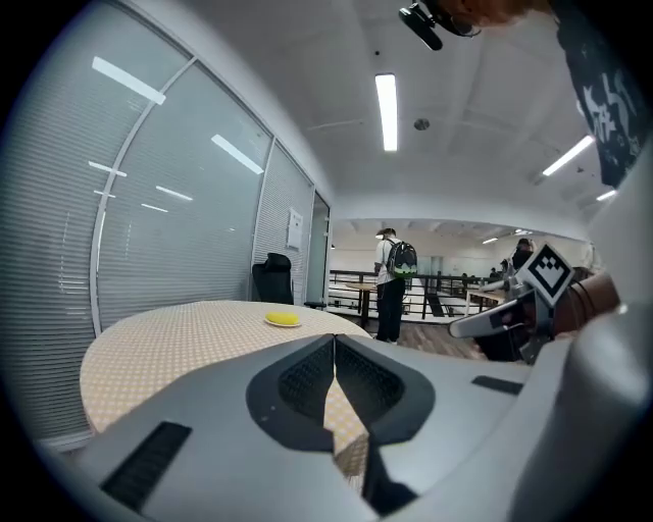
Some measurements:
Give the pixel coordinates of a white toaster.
I can't find the white toaster in this picture.
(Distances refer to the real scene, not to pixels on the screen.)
What is the distance between the spot at [390, 200] and the spot at [351, 167], measured point to point?
It comes to 3.9 ft.
